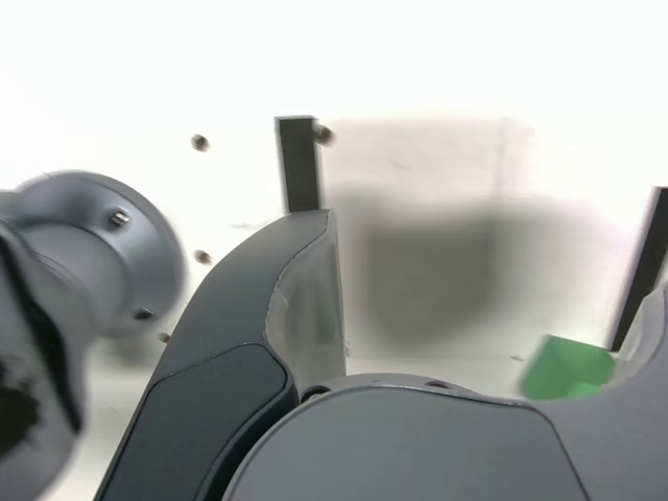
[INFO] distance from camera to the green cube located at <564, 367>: 22.6 centimetres
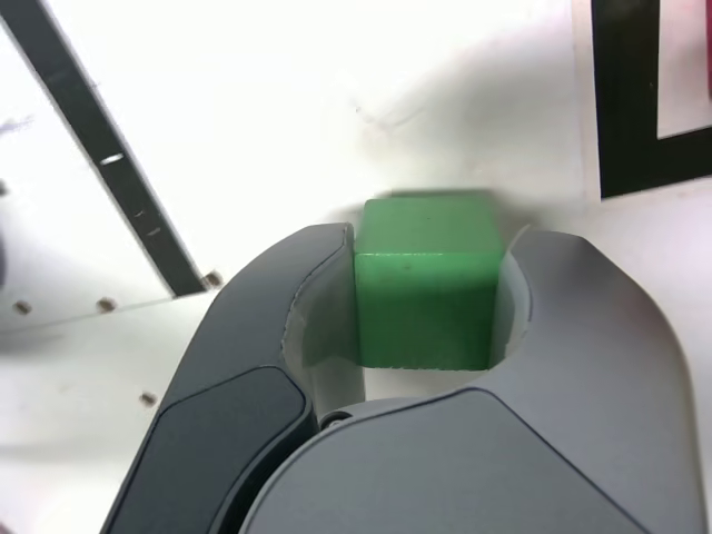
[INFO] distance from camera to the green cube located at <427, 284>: 11.2 centimetres
